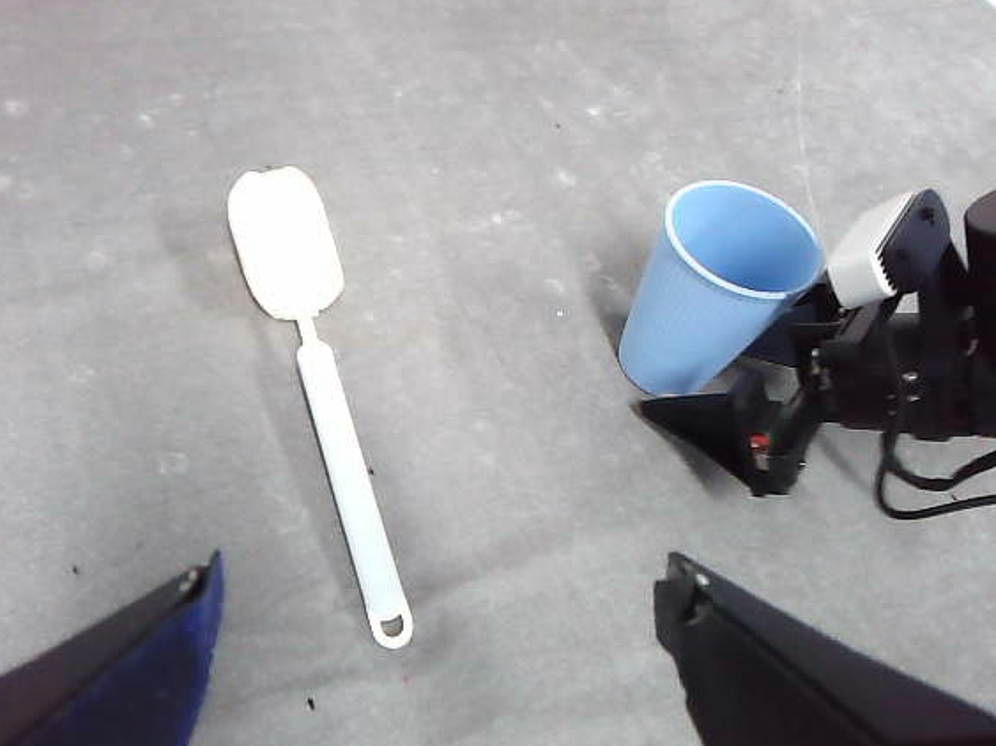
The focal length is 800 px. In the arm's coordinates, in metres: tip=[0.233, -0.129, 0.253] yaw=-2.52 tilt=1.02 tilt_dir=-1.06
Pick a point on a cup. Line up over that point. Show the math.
Cup: at (712, 289)
Going straight down, the gripper lands: below the image
Offset right in the image: about 0.155 m
Offset up in the image: about 0.231 m
Image right, in the arm's axes = (cos(yaw), sin(yaw)) = (cos(-2.52), sin(-2.52)) = (-0.813, -0.582)
Image up, in the arm's axes = (-sin(yaw), cos(yaw)) = (0.582, -0.813)
Move = offset right * image right + offset up * image up = 0.155 * (-0.813, -0.582) + 0.231 * (0.582, -0.813) = (0.008, -0.278) m
Goal = tip + move = (0.233, -0.129) + (0.008, -0.278) = (0.241, -0.407) m
Distance to move = sqrt(0.008^2 + (-0.278)^2) = 0.278 m
Lined up to begin with (within 0.02 m)? 0.278 >= 0.02, so no
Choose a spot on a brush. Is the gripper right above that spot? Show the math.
Brush: at (321, 393)
Going straight down, the gripper lands: below the image
Offset right in the image: about -0.030 m
Offset up in the image: about 0.206 m
Image right, in the arm's axes = (cos(yaw), sin(yaw)) = (cos(-2.52), sin(-2.52)) = (-0.813, -0.582)
Image up, in the arm's axes = (-sin(yaw), cos(yaw)) = (0.582, -0.813)
Move = offset right * image right + offset up * image up = -0.030 * (-0.813, -0.582) + 0.206 * (0.582, -0.813) = (0.144, -0.150) m
Goal = tip + move = (0.233, -0.129) + (0.144, -0.150) = (0.377, -0.279) m
Distance to move = sqrt(0.144^2 + (-0.150)^2) = 0.208 m
Lined up (within 0.02 m)? 0.208 >= 0.02, so no
